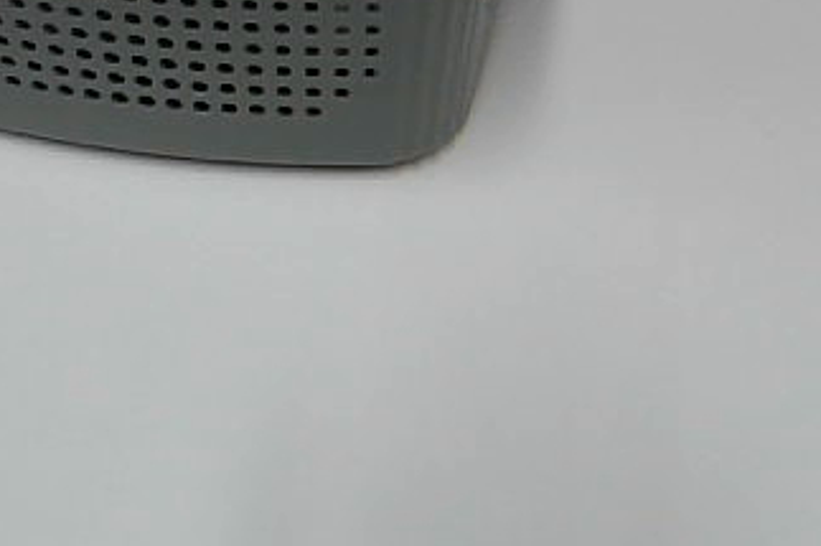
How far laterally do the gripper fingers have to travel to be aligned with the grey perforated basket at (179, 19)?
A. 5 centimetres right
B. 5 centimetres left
B
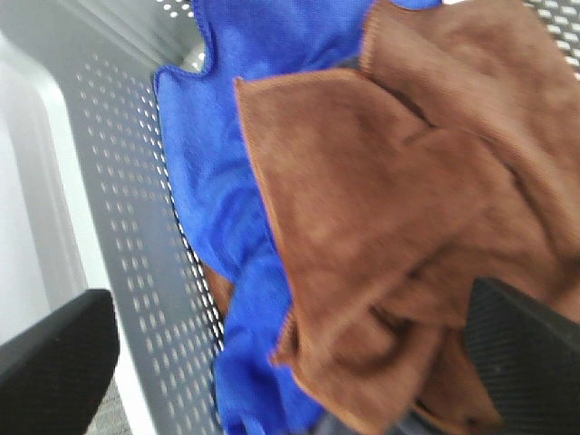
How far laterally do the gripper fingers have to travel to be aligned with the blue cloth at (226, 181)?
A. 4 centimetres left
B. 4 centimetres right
A
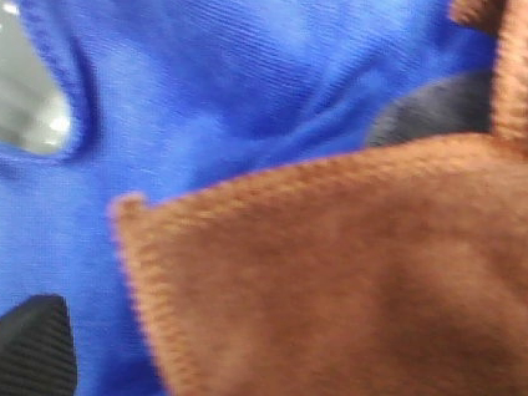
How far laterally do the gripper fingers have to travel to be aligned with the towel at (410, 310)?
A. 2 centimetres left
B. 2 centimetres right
B
